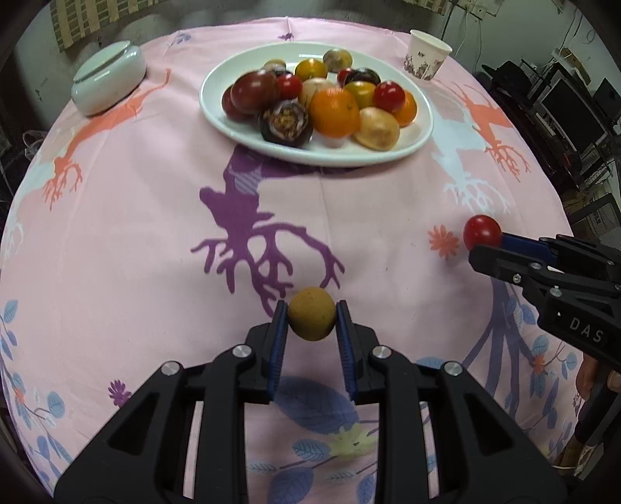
Starting your eye at the small round yellow-brown fruit at (x=311, y=312) in the image and moving it to the paper cup, does your gaze move left or right?
A: right B: left
-> A
Suppose a depth sensor read the small round yellow-brown fruit at (x=311, y=312) as exactly as far away as the paper cup, and the reading for the paper cup was accurate. Was the reading for the small round yellow-brown fruit at (x=311, y=312) too high or too low?
A: too high B: too low
-> A
Does dragging the paper cup leftward take it away from the middle of the image?
A: no B: yes
-> A
Would choosing the tomato at (x=481, y=230) be an error if the request was for whichever of the tomato at (x=481, y=230) and the small round yellow-brown fruit at (x=311, y=312) is further left in the image?
A: no B: yes
-> B
Would a camera move just long enough to touch the small round yellow-brown fruit at (x=311, y=312) be too short to touch the paper cup?
A: yes B: no
-> A
If one arm comes in from the left edge of the photo and another from the right, which arm is farther from the tomato at (x=481, y=230), right or left?
A: left B: right
-> A
